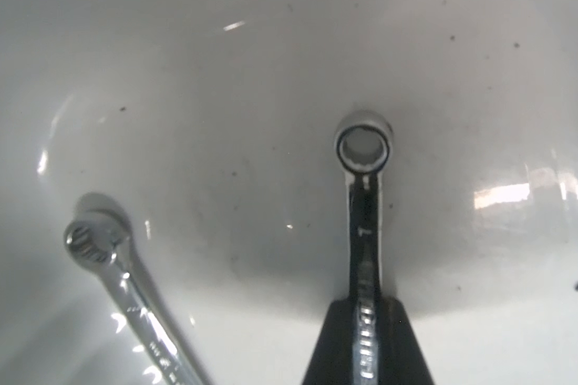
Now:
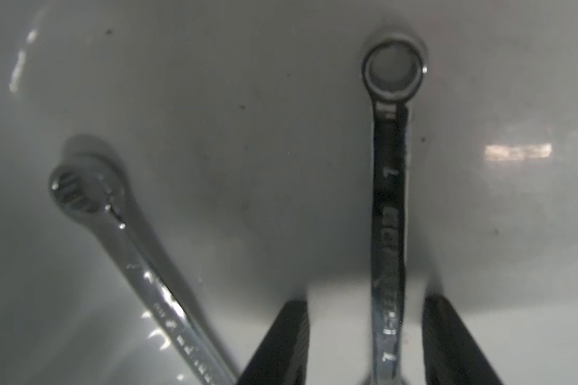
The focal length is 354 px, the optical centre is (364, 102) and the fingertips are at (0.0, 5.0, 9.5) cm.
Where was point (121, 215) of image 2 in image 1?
[125, 264]
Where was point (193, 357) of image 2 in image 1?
out of view
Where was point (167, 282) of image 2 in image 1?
[163, 323]
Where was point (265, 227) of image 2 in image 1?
[253, 275]
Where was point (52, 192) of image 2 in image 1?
[66, 245]
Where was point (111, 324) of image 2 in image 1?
[107, 361]
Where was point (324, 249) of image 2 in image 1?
[305, 291]
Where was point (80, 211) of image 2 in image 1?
[89, 260]
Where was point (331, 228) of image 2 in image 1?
[312, 276]
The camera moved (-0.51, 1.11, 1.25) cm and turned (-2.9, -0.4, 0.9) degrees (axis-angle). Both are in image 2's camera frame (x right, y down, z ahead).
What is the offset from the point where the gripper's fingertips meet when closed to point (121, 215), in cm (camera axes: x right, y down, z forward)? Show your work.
Same point in image 1: (125, 264)
Lens distortion: small, but non-square pixels can throw off triangulation
Depth ≈ 8.4 cm
Right of the camera ≈ -5.8 cm
Down from the camera ≈ 2.5 cm
Offset = (right, down, depth) - fingertips = (-5.8, 2.5, 8.4) - (0.0, 5.0, 9.5) = (-5.8, -2.5, -1.1) cm
Would the fingertips close on that exact spot? no
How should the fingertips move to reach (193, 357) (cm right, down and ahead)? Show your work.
Same point in image 1: out of view, so can't triangulate
Depth ≈ 10.0 cm
Right of the camera ≈ -4.8 cm
Down from the camera ≈ 6.7 cm
Offset = (right, down, depth) - fingertips = (-4.8, 6.7, 10.0) - (0.0, 5.0, 9.5) = (-4.8, 1.7, 0.5) cm
Would the fingertips close on that exact spot? maybe
